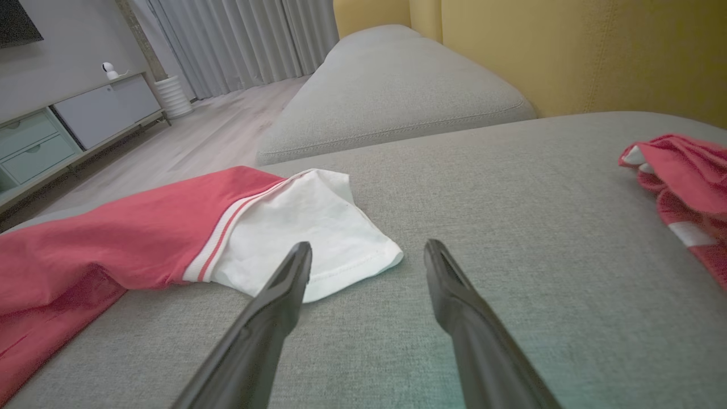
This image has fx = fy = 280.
Prompt: What's the range from the camera to pixel (543, 245)? [millimetres] A rough figure will do. Tell me briefly.
Response: 170 mm.

Prompt: What's the range from the camera to pixel (59, 319)? [millimetres] A rough figure will do. Tell me briefly.
Response: 177 mm.

Prompt: What's the range from the camera to the white sleeve seen at (306, 227)? [millimetres] A rough figure will do. Tell me briefly.
Response: 204 mm.

